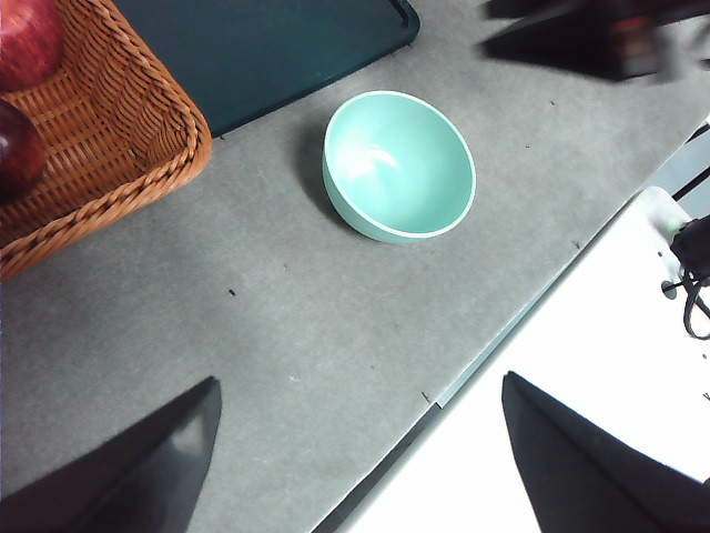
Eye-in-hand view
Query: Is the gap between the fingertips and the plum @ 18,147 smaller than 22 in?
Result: yes
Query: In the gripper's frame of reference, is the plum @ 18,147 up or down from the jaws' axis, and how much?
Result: up: 1.4 in
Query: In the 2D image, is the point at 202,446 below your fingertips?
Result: yes
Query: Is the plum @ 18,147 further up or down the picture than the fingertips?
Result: up
